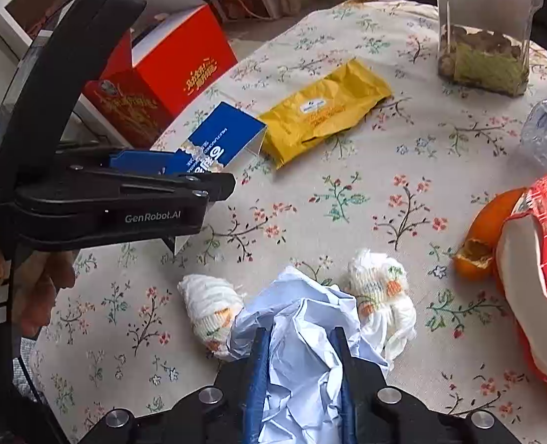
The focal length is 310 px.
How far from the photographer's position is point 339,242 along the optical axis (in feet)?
0.671

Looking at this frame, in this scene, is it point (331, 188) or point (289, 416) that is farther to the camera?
point (331, 188)

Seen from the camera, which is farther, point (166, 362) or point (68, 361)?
point (68, 361)

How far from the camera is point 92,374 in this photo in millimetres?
224

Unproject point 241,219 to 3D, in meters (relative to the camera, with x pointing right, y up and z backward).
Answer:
(-0.025, 0.002, -0.243)

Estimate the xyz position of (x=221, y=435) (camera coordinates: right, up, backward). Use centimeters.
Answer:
(-1.4, -5.0, -6.1)

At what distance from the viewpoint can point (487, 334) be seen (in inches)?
5.59

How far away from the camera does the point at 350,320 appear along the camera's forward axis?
0.365ft

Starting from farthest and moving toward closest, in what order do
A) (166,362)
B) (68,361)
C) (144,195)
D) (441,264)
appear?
(68,361), (166,362), (441,264), (144,195)

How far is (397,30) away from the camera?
11.70 inches

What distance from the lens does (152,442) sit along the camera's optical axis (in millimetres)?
59

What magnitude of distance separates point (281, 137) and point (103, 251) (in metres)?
0.212

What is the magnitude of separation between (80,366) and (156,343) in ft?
0.356

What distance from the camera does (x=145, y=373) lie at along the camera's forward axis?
0.677 feet

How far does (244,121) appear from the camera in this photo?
203 mm

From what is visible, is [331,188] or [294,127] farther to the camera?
[294,127]

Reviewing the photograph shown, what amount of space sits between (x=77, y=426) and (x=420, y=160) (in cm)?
38.6

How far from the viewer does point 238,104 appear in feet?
1.060

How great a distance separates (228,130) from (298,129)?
0.071 metres

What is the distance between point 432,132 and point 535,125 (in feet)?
0.292

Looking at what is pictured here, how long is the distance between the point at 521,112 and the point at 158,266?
0.352 metres

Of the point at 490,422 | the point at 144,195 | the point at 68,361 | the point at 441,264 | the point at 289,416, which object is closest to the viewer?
the point at 490,422

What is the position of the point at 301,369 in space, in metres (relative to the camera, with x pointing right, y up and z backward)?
(0.008, -0.047, -0.091)
